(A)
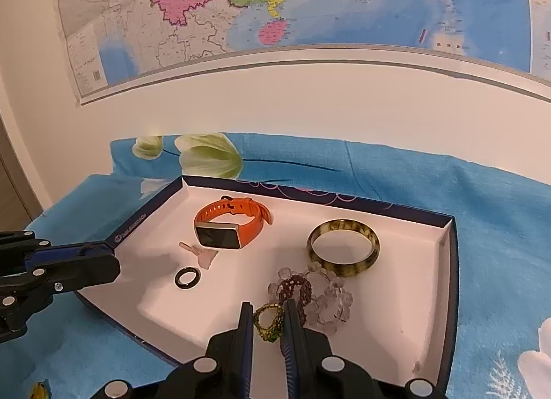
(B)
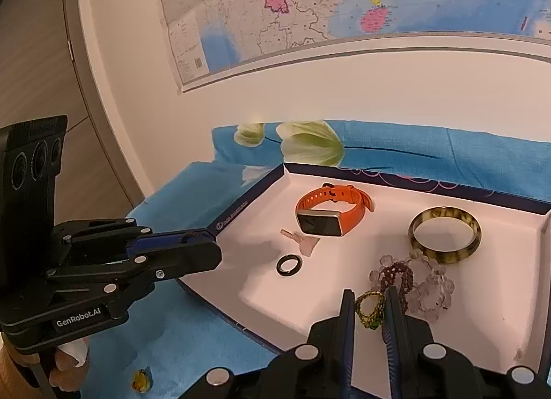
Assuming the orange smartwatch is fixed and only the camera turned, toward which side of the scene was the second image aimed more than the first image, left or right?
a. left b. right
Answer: a.
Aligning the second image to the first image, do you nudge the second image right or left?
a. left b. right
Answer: a.
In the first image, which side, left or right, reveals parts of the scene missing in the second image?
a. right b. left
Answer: a.
